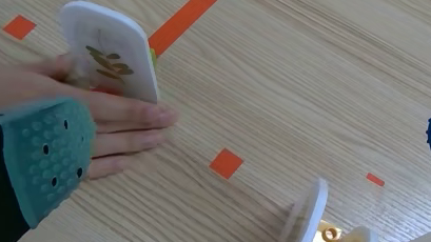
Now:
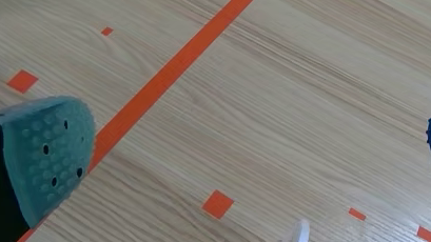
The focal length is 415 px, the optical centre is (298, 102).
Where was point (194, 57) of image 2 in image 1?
[204, 8]
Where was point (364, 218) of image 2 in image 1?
[382, 184]
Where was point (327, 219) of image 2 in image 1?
[343, 183]
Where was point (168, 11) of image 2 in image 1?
out of view
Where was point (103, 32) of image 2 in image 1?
out of view
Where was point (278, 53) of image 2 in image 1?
[294, 7]
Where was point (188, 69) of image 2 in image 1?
[197, 21]
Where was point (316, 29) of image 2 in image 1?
out of view
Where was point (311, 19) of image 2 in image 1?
out of view
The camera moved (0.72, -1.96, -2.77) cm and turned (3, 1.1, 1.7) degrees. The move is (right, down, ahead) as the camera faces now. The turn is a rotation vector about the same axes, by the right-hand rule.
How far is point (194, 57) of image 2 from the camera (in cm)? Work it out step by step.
In image 1: (204, 8)
Lens distortion: small
Without the rotation = (204, 8) rotated by (-3, -1.1, -1.7) degrees = (194, 33)
Shift in y = 33 - 57 = -24 px
Pixels from centre = 33 - 102 = -69 px
Depth = (focal length × move down - pixels from centre × move ahead) / shift = (415 × (-1.96) - (-69) × (-2.77)) / (-24) = (-813.4 - 191.13) / (-24) = -1004.53 / (-24) = 41.9 cm
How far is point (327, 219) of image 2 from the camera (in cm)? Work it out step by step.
In image 1: (343, 183)
Lens distortion: small
Without the rotation = (343, 183) rotated by (-3, -1.1, -1.7) degrees = (338, 204)
Shift in y = 204 - 219 = -15 px
Pixels from centre = 204 - 102 = 102 px
Depth = (focal length × move down - pixels from centre × move ahead) / shift = (415 × (-1.96) - 102 × (-2.77)) / (-15) = (-813.4 - (-282.54)) / (-15) = -530.86 / (-15) = 35.4 cm
